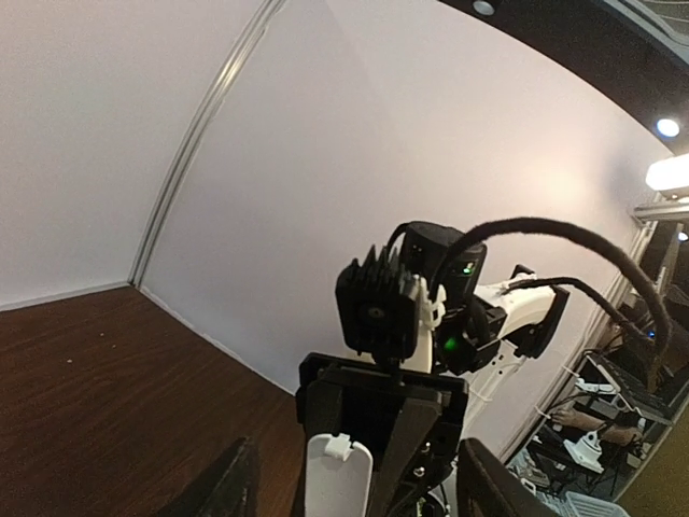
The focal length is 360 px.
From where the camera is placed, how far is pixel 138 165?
0.680 m

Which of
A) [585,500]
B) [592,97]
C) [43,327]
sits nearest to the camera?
[43,327]

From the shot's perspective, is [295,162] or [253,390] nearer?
[253,390]

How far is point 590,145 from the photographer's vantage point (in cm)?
66.0

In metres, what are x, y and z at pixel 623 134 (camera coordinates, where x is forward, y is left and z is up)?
(0.640, -0.626, 0.314)

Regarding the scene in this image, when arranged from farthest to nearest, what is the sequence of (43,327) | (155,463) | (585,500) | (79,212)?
(585,500), (79,212), (43,327), (155,463)

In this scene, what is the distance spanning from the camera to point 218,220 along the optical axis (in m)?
0.809

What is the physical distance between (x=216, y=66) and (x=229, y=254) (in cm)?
46.2

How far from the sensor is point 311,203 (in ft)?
2.529

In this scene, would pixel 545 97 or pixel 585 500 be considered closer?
pixel 545 97

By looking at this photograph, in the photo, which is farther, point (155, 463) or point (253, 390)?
point (253, 390)

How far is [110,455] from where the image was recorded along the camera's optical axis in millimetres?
350

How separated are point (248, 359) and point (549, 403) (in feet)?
2.319

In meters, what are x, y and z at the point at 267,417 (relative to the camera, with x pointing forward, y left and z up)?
(0.623, 0.160, -0.274)

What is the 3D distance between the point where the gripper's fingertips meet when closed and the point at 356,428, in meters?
0.107

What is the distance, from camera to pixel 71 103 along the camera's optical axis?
43.6 centimetres

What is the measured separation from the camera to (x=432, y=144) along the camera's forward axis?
0.721 m

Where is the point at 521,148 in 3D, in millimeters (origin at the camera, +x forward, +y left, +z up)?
(689, -358, 259)

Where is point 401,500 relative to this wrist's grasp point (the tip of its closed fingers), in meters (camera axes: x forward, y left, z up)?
(0.066, -0.023, -0.065)

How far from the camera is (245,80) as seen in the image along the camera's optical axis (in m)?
0.775

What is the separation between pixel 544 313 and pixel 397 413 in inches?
14.31

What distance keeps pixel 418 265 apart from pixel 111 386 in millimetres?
511

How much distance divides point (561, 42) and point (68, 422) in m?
3.314

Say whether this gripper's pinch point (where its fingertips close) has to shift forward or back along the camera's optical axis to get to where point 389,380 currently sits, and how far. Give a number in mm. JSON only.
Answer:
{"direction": "forward", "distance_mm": 97}

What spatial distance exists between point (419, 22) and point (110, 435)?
3.232 ft

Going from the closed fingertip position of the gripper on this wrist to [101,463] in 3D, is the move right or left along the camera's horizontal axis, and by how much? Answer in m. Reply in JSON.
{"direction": "left", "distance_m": 0.314}

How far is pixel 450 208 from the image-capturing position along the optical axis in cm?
72.5
